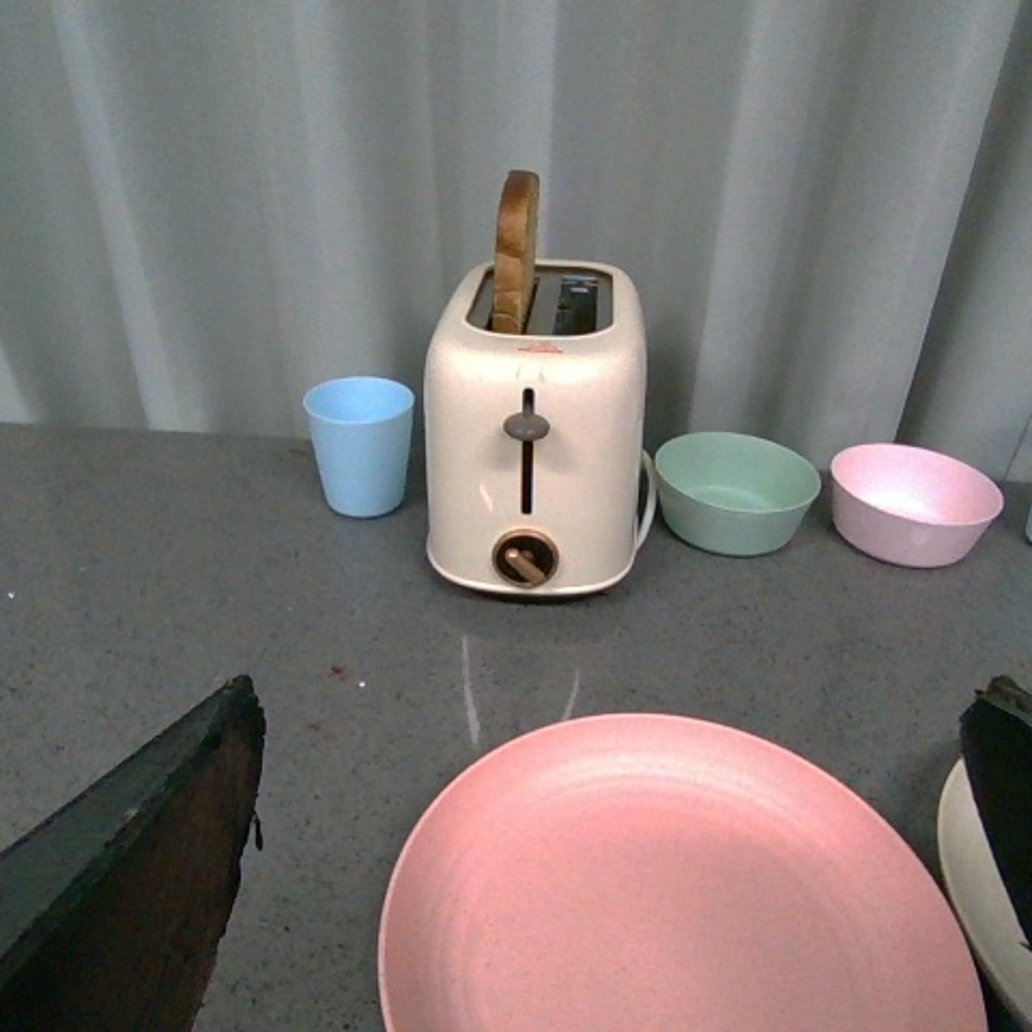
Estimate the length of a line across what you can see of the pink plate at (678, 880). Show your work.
True size ≈ 22.9 cm
Edges: (392, 872), (929, 872)
Apparent size = 929 − 392 = 537 px
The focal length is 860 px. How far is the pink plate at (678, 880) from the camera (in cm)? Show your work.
Distance from the camera = focal length × true size / apparent size = 860 × 22.9 / 537 = 36.7 cm
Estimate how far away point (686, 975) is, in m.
0.347
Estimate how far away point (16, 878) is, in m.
0.066
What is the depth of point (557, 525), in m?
0.508
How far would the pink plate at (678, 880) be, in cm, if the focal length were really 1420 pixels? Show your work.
Distance from the camera = focal length × true size / apparent size = 1420 × 22.9 / 537 = 60.6 cm
